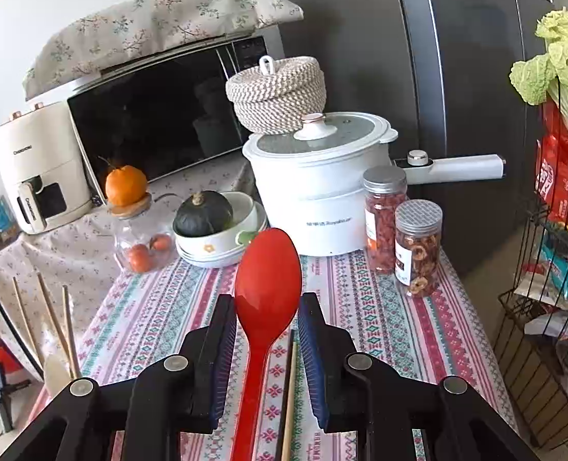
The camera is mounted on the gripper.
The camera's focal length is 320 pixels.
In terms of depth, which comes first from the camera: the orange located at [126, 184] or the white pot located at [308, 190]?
the white pot
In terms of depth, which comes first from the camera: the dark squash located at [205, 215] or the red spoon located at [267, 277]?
the red spoon
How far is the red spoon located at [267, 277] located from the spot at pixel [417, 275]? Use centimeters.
about 30.4 cm
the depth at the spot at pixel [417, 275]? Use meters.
about 0.367 m
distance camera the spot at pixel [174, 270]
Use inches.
about 21.4 in
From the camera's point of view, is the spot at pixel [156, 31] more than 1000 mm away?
no
